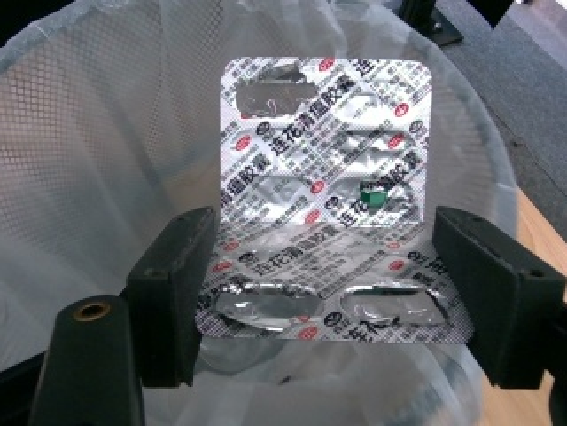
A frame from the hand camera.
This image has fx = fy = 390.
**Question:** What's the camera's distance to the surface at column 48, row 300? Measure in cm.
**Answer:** 19.2 centimetres

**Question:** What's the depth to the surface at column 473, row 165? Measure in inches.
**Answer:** 6.2 inches

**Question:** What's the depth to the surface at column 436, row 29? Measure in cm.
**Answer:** 144.4 centimetres

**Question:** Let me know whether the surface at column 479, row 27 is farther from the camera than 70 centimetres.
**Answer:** Yes

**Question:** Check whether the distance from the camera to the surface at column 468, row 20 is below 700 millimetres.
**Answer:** No

